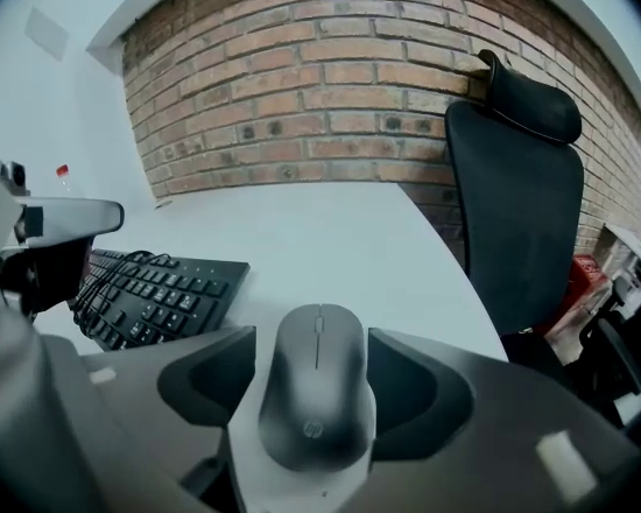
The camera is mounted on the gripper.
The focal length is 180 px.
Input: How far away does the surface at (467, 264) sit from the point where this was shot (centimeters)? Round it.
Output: 28 cm or so.
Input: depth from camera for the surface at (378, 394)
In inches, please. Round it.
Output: Roughly 3 in.
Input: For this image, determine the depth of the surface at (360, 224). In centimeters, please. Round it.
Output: 27 cm, roughly.
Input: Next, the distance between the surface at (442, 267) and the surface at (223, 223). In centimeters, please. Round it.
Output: Estimated: 35 cm.
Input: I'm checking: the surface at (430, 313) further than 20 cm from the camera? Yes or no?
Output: No.
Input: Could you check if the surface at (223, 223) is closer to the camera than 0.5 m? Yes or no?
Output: Yes.
